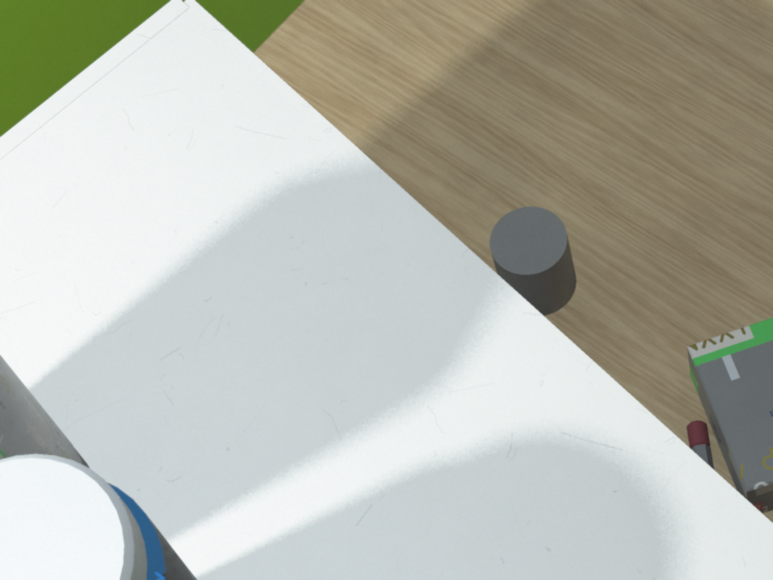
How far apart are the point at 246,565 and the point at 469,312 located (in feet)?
0.355

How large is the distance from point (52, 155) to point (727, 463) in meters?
0.324

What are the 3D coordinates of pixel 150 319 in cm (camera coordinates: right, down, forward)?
(-7.8, 1.0, 65.6)

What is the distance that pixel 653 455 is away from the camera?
60.0 cm

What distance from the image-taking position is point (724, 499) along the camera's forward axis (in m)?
0.589

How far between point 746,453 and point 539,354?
0.220 metres

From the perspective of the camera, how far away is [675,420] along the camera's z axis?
859mm

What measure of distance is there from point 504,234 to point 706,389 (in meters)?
0.114

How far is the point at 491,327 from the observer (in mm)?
631

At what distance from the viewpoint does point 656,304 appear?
88.7 centimetres

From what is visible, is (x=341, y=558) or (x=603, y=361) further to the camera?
(x=603, y=361)

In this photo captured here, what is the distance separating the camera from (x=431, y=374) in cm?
62.7

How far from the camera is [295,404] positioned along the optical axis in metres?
0.631

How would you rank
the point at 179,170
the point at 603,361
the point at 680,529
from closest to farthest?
the point at 680,529
the point at 179,170
the point at 603,361

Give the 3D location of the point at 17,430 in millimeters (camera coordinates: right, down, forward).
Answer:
(-104, 40, 556)

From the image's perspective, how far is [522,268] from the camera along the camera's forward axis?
86.3cm

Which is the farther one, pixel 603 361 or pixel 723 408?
pixel 603 361

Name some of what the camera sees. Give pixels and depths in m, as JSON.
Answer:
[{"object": "cylinder", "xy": [535, 257], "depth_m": 0.865}]
